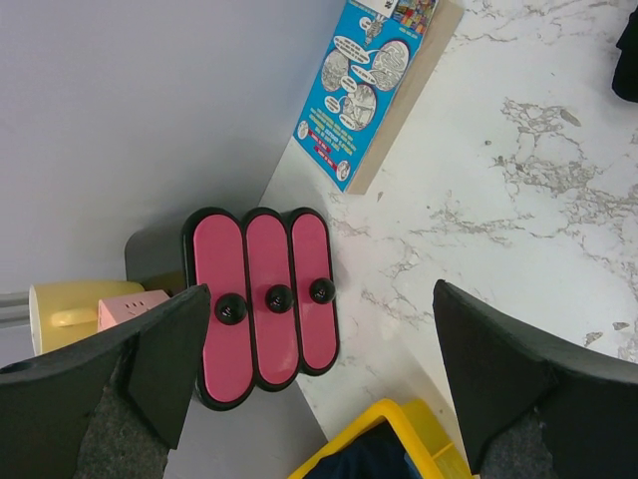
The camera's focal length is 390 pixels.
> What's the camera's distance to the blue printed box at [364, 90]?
approximately 395 mm
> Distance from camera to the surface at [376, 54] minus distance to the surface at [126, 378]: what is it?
approximately 296 mm
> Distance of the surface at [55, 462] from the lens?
approximately 66 mm
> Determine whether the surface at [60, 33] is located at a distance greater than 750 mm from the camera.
no
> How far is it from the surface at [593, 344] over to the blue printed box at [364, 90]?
approximately 299 mm
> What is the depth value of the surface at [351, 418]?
approximately 471 mm
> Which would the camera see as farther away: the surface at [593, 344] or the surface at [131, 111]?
the surface at [131, 111]
